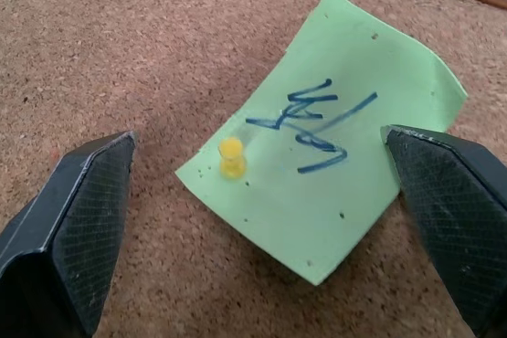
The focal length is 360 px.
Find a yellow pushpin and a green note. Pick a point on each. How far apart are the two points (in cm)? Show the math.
Yellow pushpin: pixel (234, 165), depth ≈ 10.4 cm
Green note: pixel (319, 181), depth ≈ 10.2 cm
Difference in the image plane ≈ 2.5 cm
Depth difference = 10.4 - 10.2 = 0.2 cm
Distance = √(difference in the image plane² + depth difference²) = √(2.5² + 0.2²) = 2.5 cm
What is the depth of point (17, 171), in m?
0.114
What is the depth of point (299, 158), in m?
0.106
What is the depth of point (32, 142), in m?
0.120
